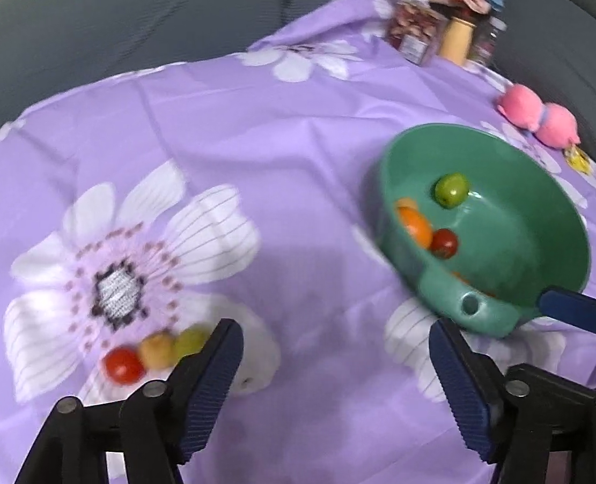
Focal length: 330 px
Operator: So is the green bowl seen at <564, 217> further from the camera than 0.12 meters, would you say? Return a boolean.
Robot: true
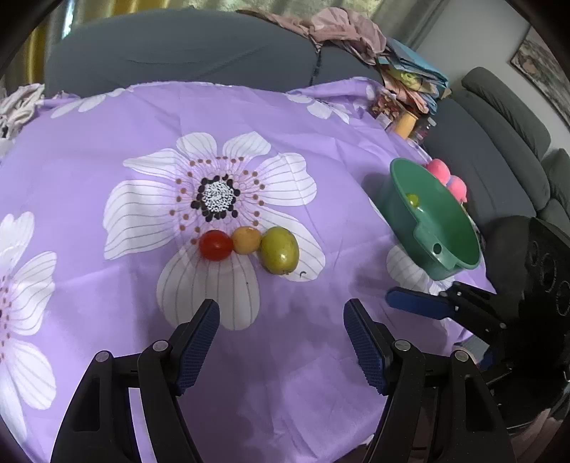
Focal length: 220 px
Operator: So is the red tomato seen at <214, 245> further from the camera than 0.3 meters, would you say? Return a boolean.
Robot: false
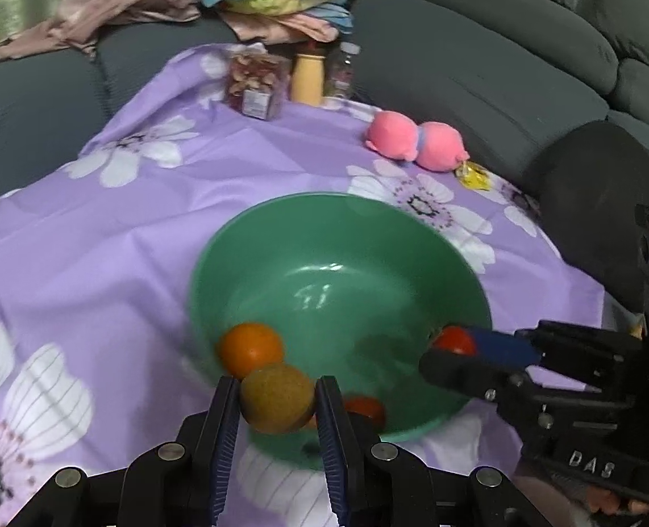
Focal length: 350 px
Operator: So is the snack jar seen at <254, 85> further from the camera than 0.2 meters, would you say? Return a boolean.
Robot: true
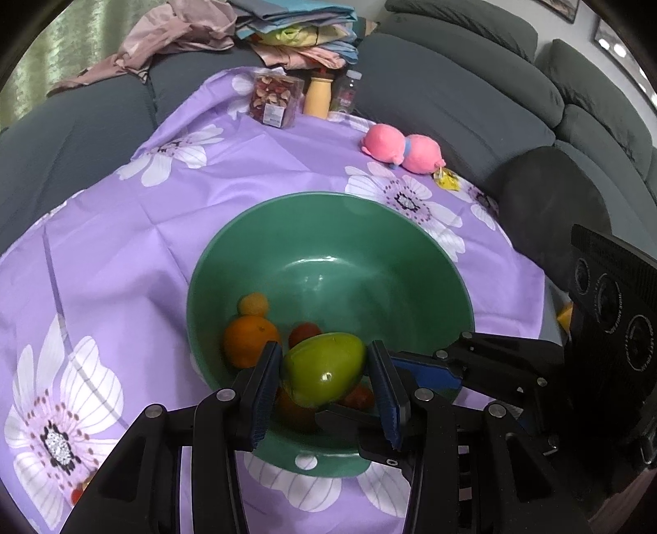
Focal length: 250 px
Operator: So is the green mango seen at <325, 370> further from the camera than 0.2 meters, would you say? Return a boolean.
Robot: false
